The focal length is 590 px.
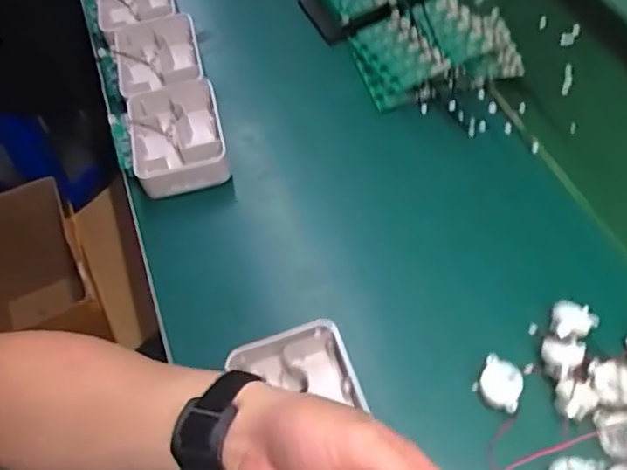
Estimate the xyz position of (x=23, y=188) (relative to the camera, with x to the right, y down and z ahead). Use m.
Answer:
(-0.575, -0.093, 1.173)

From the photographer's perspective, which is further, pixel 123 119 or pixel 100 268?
pixel 100 268

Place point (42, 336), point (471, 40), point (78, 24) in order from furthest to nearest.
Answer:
point (78, 24) > point (471, 40) > point (42, 336)

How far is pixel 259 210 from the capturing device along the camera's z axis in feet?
2.496

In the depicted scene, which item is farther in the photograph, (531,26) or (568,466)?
(531,26)

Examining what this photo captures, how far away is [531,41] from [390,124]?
6.92 inches

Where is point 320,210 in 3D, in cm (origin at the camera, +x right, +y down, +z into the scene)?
(0.8, -3.2, 76.3)

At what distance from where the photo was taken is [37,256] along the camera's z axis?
1218 mm

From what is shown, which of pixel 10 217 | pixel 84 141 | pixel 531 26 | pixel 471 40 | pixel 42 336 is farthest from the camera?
pixel 84 141

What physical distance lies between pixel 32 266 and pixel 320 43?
807 mm

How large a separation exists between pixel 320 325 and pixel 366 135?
0.982 feet

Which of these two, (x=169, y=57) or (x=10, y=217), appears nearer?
(x=169, y=57)

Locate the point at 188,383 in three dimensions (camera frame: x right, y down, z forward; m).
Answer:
(-0.077, 0.091, 0.366)

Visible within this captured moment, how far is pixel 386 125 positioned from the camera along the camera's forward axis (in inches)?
27.93

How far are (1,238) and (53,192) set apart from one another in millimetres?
146

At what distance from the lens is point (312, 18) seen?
78.6cm

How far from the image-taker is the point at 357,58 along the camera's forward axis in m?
0.739

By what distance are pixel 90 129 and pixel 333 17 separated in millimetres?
922

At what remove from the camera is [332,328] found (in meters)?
0.497

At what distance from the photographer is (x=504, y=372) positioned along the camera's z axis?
486 mm

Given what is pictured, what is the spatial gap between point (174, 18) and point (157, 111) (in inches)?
5.69

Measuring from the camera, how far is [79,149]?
1.512 meters

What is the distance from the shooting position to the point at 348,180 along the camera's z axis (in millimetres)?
743
